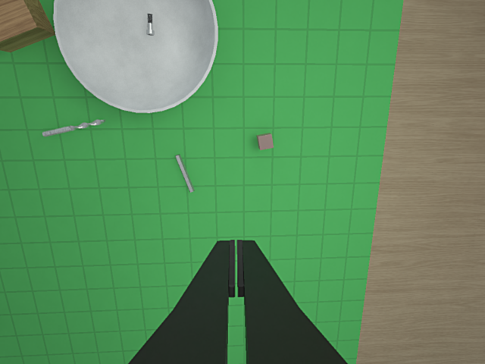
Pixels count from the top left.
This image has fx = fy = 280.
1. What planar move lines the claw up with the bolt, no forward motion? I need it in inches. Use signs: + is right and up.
(-3.8, 4.1)
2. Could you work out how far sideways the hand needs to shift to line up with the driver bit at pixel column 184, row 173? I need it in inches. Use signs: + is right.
-2.7
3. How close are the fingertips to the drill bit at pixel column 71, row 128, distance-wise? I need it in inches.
13.0
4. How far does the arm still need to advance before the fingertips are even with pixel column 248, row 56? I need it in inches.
11.1
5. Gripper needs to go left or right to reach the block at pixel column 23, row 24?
left
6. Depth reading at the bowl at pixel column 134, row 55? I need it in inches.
13.3
